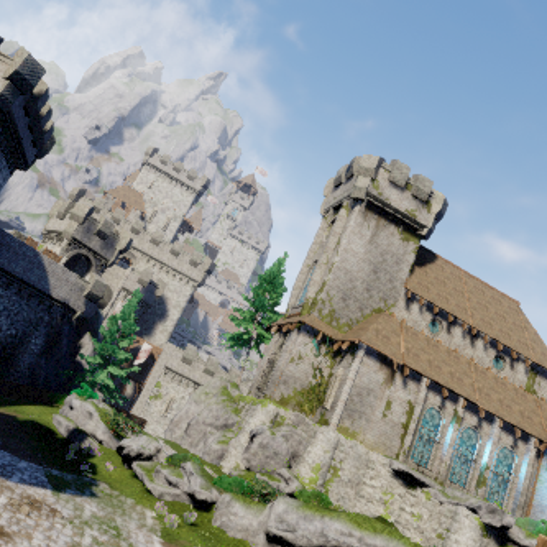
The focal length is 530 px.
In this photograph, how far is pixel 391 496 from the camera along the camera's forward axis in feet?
109

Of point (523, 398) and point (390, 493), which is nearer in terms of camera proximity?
point (390, 493)

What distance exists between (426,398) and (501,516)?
7.89m

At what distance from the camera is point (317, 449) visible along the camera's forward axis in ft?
108

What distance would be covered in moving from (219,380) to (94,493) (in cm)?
2319

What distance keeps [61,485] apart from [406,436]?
72.0 ft

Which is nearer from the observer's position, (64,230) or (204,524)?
(204,524)

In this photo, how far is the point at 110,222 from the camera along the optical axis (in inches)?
1973

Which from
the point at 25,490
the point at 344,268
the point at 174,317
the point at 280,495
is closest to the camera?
the point at 25,490

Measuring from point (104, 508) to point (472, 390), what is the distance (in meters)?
26.3

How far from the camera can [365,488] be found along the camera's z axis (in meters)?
33.5

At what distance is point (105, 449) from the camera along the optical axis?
30125 mm

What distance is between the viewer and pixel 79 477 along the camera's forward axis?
23758mm

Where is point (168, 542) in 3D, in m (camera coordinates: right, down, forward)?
(-4.02, 9.94, 20.81)

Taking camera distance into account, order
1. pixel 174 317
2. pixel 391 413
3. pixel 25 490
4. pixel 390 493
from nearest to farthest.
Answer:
pixel 25 490
pixel 390 493
pixel 391 413
pixel 174 317

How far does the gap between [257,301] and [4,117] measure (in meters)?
26.3

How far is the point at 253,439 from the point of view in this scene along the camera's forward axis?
3351cm

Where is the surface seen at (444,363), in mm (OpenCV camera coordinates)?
(11683, 5982, 38159)

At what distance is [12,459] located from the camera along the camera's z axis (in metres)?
21.3

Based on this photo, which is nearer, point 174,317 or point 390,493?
point 390,493

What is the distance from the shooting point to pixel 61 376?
43927mm

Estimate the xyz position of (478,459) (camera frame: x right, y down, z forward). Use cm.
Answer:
(1339, 1194, 3727)

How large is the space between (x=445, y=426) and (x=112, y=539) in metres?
25.2
